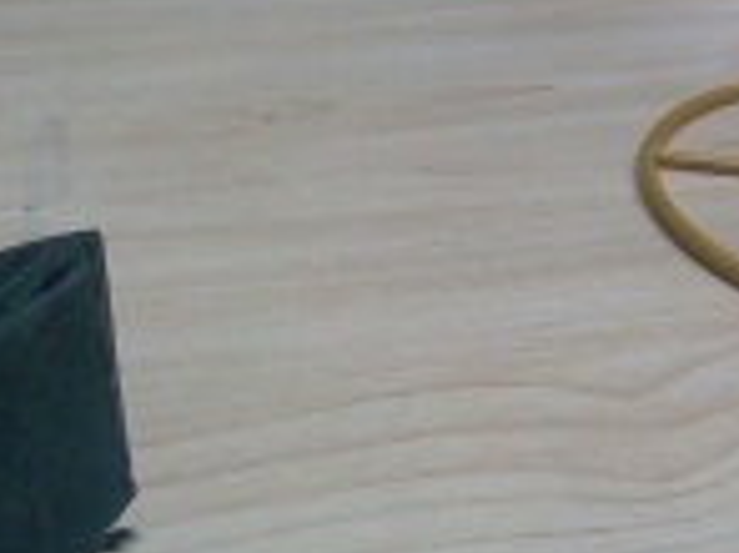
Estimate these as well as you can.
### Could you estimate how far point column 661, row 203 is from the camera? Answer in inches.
11.1

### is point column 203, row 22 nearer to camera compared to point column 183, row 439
no

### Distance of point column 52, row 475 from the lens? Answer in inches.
3.3

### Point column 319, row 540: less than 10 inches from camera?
yes

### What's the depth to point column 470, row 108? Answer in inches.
13.8

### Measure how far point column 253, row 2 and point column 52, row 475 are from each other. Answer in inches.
15.0

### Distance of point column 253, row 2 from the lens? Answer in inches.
17.5

